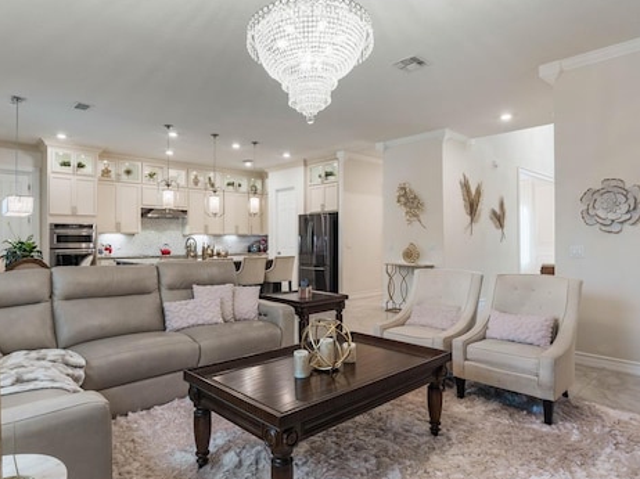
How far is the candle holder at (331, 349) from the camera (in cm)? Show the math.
Edges: (300, 344), (355, 344)
Real size: about 30.7 cm
Size in pixels = 355 - 300 = 55 px
Focal length: about 400 px
Depth = focal length * real size / size in pixels = 400 * 30.7 / 55 = 223.3 cm
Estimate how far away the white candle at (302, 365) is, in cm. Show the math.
Edges: (302, 348), (301, 379)
Real size: about 15.7 cm
Size in pixels = sqrt((302 - 301)^2 + (379 - 348)^2) = 31 px
Depth = focal length * real size / size in pixels = 400 * 15.7 / 31 = 202.6 cm
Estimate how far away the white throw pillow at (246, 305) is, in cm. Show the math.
Edges: (246, 286), (246, 320)
Real size: about 31.4 cm
Size in pixels = 320 - 286 = 34 px
Depth = focal length * real size / size in pixels = 400 * 31.4 / 34 = 369.4 cm
